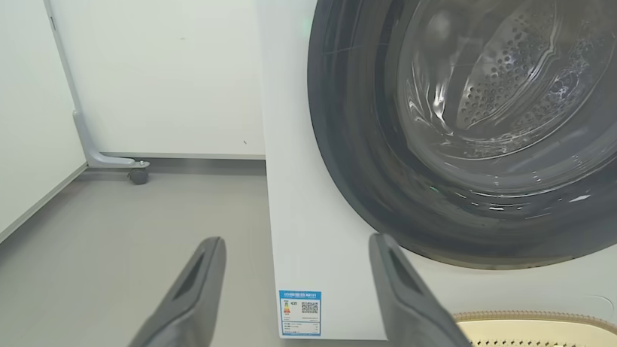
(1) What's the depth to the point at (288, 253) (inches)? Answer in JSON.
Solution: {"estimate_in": 20.2}
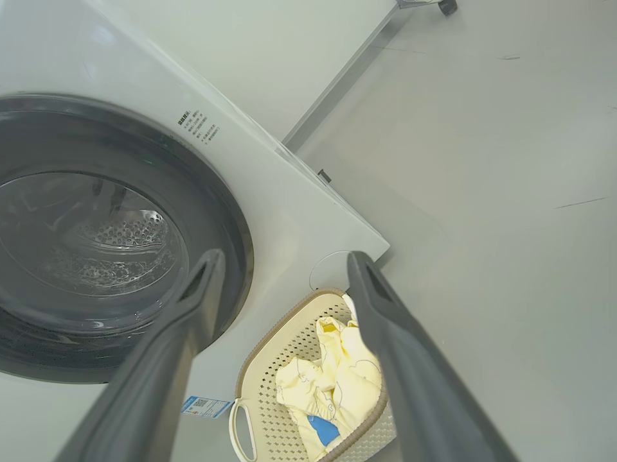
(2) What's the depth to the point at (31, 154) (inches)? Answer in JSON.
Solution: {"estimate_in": 12.9}
